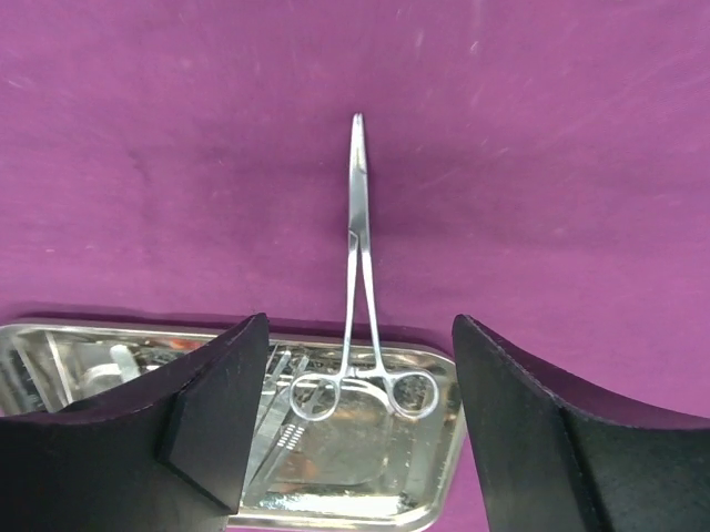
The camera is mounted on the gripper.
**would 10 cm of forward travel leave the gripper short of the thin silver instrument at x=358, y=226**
nope

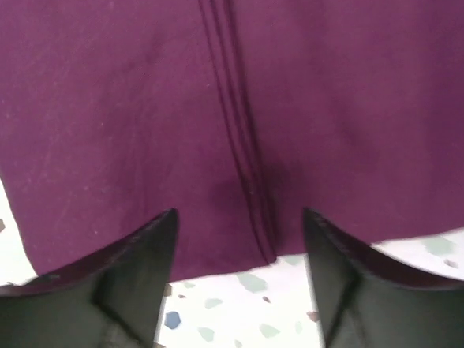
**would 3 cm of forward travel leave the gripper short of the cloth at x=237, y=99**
yep

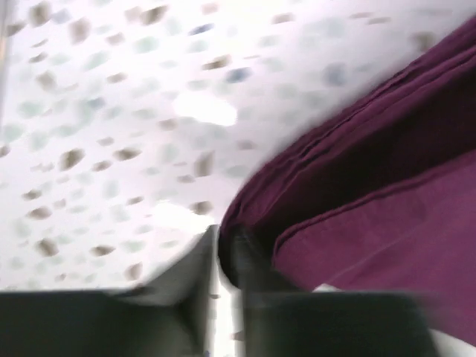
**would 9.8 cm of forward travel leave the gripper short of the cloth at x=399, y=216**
nope

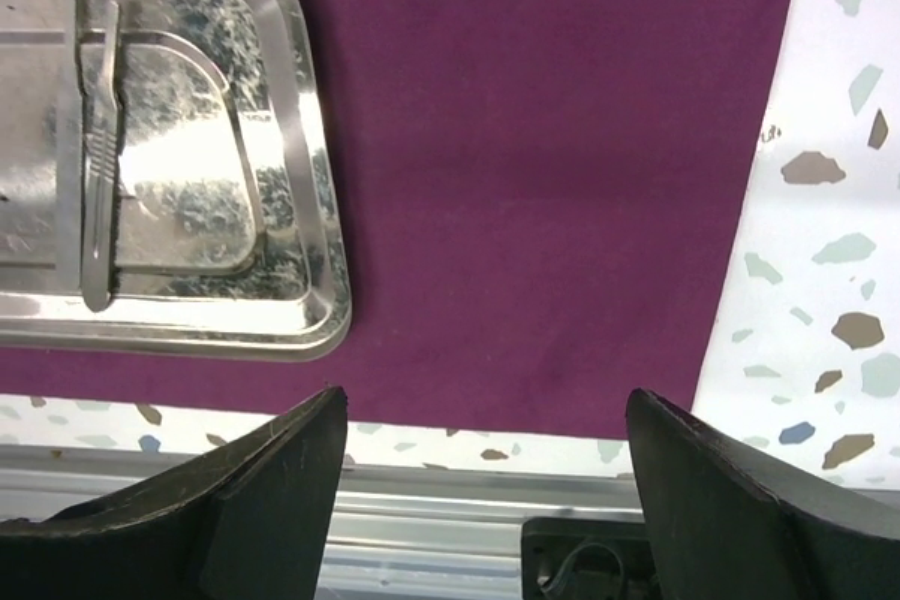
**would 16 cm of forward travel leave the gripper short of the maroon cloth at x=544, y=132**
nope

